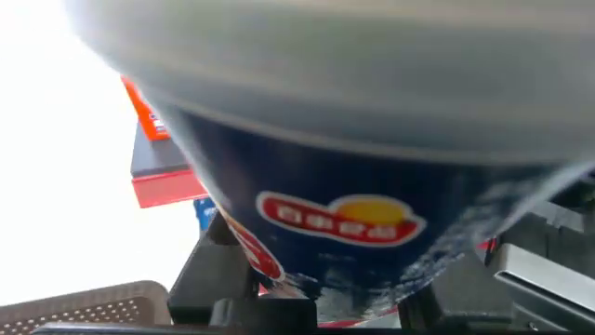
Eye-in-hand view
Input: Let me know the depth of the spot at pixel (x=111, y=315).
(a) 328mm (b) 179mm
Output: (a)
